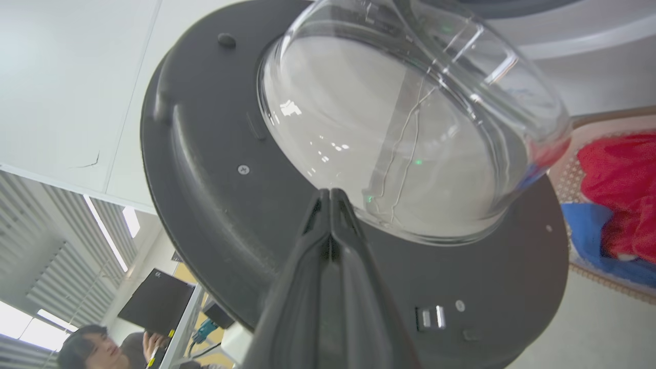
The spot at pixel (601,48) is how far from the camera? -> 30.4 cm.
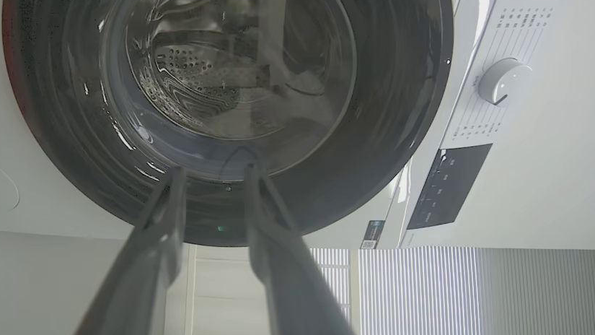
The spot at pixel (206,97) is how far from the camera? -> 47.7 cm.
